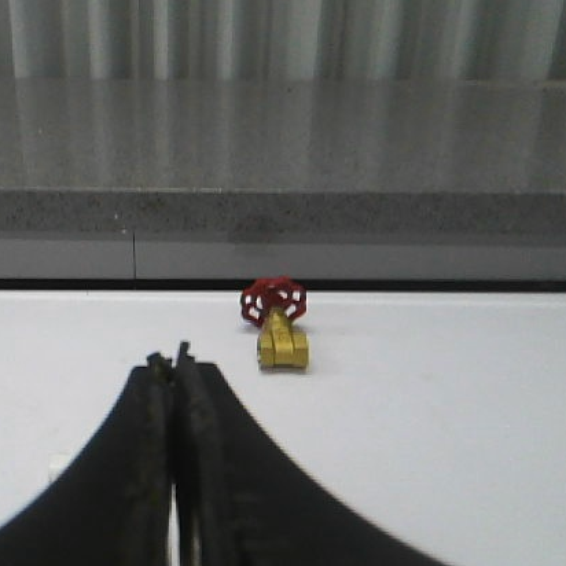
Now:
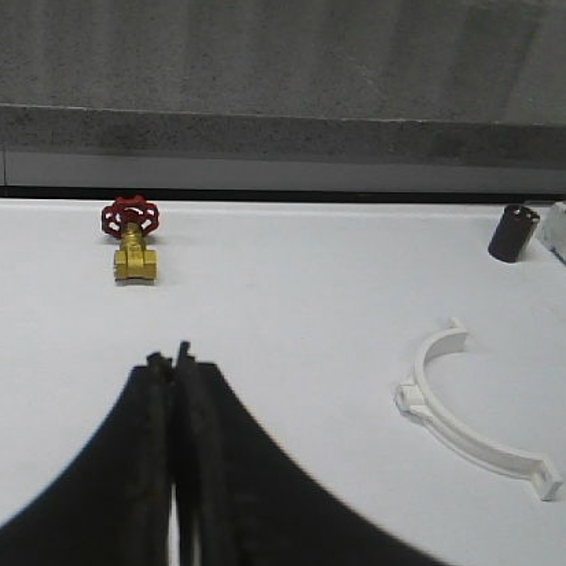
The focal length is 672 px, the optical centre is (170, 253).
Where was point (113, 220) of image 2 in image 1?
[253, 305]
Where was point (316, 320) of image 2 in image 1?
[522, 417]
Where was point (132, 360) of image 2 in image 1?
hidden
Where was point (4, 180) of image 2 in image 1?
[137, 273]
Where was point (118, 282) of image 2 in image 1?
[264, 370]
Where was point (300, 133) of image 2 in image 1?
[465, 209]
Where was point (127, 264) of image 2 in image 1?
[273, 349]
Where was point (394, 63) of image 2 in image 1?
[559, 147]
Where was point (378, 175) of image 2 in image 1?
[565, 257]
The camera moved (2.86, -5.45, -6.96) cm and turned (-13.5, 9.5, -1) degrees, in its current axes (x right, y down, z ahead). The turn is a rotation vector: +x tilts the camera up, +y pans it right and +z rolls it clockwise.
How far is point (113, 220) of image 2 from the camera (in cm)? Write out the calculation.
Same point in image 1: (253, 305)
Lens distortion: small
Without the rotation = (253, 305) rotated by (13.5, -9.5, 1) degrees = (141, 146)
Parallax in y = 146 - 220 = -74 px
Pixels from centre = 146 - 253 = -107 px
Depth = (focal length * move down - pixels from centre * move ahead) / parallax = (672 * (-5.45) - (-107) * (-6.96)) / (-74) = (-3662.4 - 744.72) / (-74) = -4407.12 / (-74) = 59.6 cm
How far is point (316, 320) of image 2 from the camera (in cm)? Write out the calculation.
Same point in image 1: (522, 417)
Lens distortion: small
Without the rotation = (522, 417) rotated by (13.5, -9.5, 1) degrees = (381, 254)
Parallax in y = 254 - 320 = -66 px
Pixels from centre = 254 - 253 = 1 px
Depth = (focal length * move down - pixels from centre * move ahead) / parallax = (672 * (-5.45) - 1 * (-6.96)) / (-66) = (-3662.4 - (-6.96)) / (-66) = -3655.44 / (-66) = 55.4 cm
